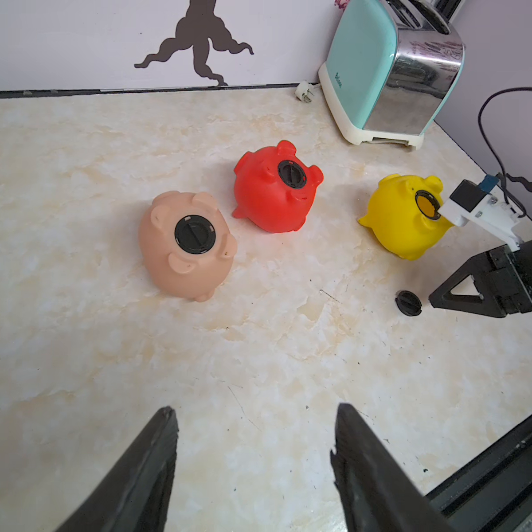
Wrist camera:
1. Determine if the yellow piggy bank at (395, 220) sits right or left of the peach-pink piggy bank at (164, 262) in the picture.
A) left B) right
B
2. Compared to the yellow piggy bank at (395, 220), which way vertically is the toaster in the image, down or up?
A) up B) down
A
3. Does the toaster lie farther from the camera than the peach-pink piggy bank at (164, 262), or closer to it?
A) farther B) closer
A
